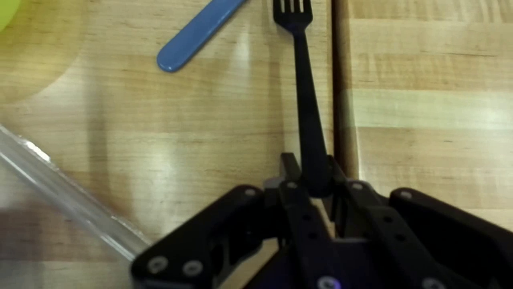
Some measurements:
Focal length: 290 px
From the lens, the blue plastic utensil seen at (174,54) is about 19.4 cm away.
